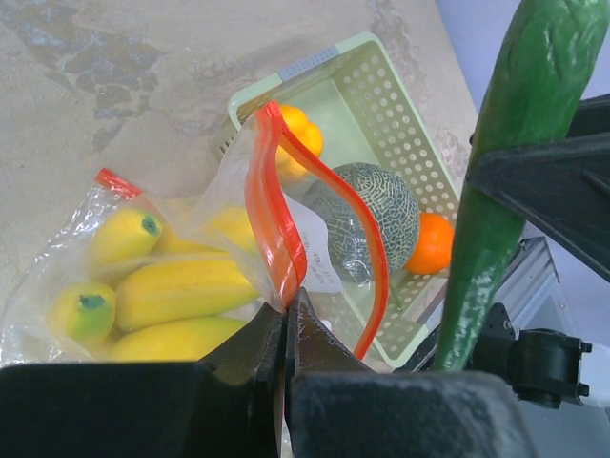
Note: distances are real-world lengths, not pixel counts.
[INFO] point-to-point distance the spot at pixel (391, 56)–the spot at pixel (227, 76): 26.8 cm
[INFO] sensor-to-spot at pixel (510, 61) distance: 12.0 cm
[INFO] the spot at pixel (103, 88) depth from viewpoint: 32.3 cm
[INFO] distance between the spot at pixel (335, 113) and the spot at pixel (510, 61): 35.5 cm
[INFO] camera depth of the spot at pixel (227, 76): 38.9 cm
[INFO] the spot at pixel (391, 56) vs the spot at pixel (335, 113) closest: the spot at pixel (335, 113)
[INFO] the spot at pixel (106, 80) depth: 32.5 cm
